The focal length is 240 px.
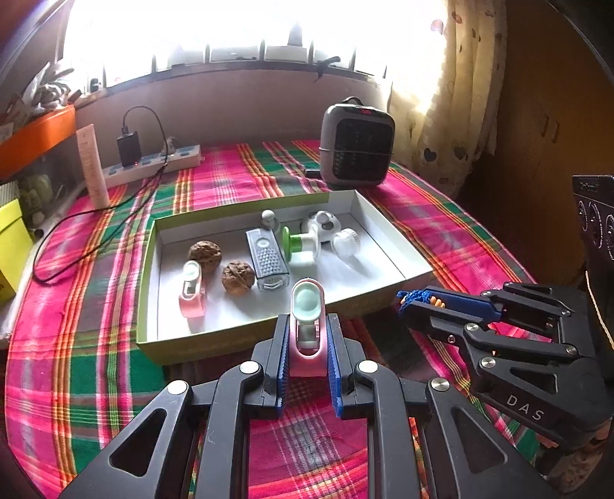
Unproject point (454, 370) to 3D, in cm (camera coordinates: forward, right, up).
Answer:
(15.7, 12.5, -9.3)

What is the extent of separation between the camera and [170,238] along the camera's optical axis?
22.8 cm

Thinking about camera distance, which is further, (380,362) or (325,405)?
(380,362)

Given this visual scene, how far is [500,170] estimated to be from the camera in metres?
0.70

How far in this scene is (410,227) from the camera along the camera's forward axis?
0.30m

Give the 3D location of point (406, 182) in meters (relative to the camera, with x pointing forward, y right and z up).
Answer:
(0.432, 0.201, 0.161)

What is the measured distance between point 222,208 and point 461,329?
0.23 meters

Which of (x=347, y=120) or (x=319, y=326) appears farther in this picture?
(x=347, y=120)

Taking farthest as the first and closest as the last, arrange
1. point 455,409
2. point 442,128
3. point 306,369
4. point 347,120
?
point 442,128 > point 347,120 > point 306,369 > point 455,409

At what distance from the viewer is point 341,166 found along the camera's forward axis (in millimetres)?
337

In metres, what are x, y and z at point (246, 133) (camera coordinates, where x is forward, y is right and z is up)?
(0.537, -0.156, 0.331)

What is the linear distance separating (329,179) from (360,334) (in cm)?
25.3

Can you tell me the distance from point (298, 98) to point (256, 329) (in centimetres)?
61.5

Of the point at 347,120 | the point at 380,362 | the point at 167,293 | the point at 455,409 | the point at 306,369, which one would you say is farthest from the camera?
the point at 347,120

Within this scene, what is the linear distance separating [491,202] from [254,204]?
3.398 ft

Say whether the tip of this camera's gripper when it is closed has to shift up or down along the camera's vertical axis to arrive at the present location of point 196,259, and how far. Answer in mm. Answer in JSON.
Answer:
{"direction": "up", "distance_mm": 37}

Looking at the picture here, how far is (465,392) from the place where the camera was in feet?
0.46

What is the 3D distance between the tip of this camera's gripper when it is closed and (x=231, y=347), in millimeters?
61

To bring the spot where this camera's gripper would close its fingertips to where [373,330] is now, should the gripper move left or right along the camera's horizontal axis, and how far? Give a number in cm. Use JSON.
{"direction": "right", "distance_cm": 5.5}

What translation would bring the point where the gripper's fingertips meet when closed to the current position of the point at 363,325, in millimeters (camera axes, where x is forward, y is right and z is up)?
(57, 47, -19)

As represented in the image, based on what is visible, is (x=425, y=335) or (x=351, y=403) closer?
(x=351, y=403)

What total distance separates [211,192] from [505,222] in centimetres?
107.8

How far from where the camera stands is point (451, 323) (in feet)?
0.36

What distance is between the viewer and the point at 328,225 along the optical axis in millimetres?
248

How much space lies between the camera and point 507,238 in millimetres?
745

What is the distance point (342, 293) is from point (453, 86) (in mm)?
771

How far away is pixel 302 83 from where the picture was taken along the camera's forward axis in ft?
1.65
